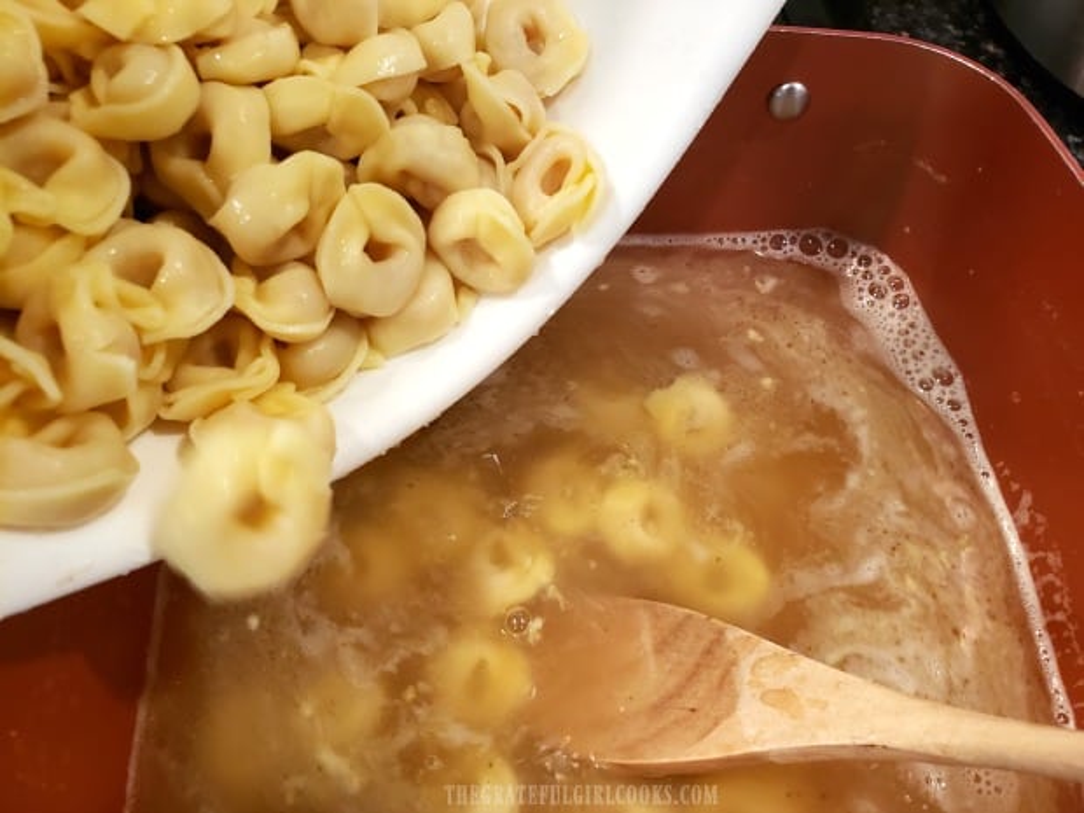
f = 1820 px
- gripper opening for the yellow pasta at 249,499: 30 mm
